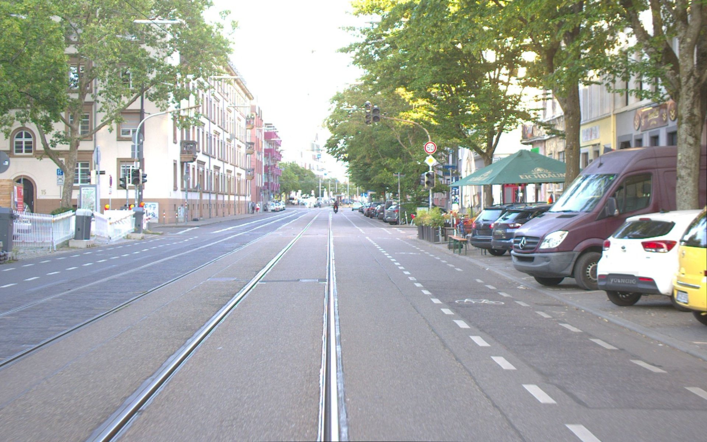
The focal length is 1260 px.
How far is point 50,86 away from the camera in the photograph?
43.8 metres

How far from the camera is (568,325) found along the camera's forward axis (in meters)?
16.7

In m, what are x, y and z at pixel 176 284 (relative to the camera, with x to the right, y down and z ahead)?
(-3.28, 1.26, 23.61)

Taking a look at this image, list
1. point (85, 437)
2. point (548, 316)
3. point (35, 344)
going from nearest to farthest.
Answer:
1. point (85, 437)
2. point (35, 344)
3. point (548, 316)

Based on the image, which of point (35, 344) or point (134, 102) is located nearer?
point (35, 344)

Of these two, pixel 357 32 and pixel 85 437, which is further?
pixel 357 32

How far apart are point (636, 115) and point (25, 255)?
22.3 meters

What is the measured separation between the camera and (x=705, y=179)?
20.9 m

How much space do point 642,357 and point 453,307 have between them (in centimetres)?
606

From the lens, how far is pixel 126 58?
231 feet

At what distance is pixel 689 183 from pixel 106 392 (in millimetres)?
13392

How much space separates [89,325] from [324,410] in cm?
731

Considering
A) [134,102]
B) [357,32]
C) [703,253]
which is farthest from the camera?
[134,102]

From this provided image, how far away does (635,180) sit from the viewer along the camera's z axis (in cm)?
2294

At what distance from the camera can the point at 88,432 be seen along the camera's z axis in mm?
8421

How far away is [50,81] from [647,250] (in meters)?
32.2

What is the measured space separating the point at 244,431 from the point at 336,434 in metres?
0.62

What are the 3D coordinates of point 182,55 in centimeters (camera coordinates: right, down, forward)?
(-1052, -997, 7870)

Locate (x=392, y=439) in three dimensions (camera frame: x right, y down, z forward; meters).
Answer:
(0.27, 1.43, 8.15)

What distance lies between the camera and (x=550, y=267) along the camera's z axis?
22.7 m

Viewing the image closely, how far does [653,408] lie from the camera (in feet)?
31.7

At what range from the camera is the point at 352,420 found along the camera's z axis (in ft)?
29.1

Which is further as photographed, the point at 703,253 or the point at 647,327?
the point at 647,327
